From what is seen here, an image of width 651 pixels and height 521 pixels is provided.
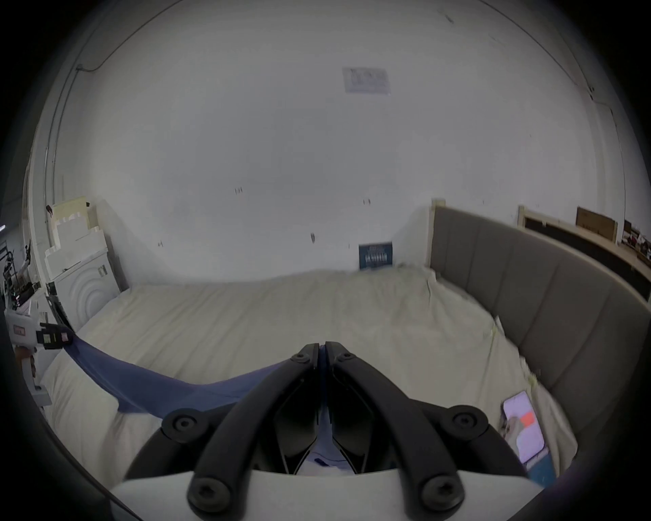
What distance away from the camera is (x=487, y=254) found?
457 millimetres

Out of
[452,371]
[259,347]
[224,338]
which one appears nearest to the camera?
[452,371]

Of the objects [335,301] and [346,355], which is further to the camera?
[335,301]

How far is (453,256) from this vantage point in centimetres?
65.4

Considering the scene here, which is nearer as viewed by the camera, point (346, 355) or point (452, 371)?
point (346, 355)

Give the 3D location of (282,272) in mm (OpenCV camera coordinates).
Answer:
(-228, 59, 997)

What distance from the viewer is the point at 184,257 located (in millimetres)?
961

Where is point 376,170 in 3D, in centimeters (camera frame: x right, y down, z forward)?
(23.8, -42.5, 82.2)

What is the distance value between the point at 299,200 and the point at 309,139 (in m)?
0.296

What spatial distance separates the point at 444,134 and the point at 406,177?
1.146 feet

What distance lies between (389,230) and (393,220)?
56mm

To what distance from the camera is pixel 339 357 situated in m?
0.085

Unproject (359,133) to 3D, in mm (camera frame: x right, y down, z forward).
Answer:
(157, -588, 759)

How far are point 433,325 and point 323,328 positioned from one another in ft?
1.079

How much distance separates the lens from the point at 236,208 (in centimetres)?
87.6

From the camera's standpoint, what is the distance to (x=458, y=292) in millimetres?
573

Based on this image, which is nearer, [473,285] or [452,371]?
[452,371]

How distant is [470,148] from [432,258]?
2.247ft

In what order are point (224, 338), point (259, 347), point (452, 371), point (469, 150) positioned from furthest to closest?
point (469, 150)
point (224, 338)
point (259, 347)
point (452, 371)

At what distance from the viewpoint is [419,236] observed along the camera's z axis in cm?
93.7

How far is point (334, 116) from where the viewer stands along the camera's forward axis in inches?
28.67

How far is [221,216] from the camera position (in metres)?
0.887

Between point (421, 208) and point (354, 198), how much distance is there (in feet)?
1.159
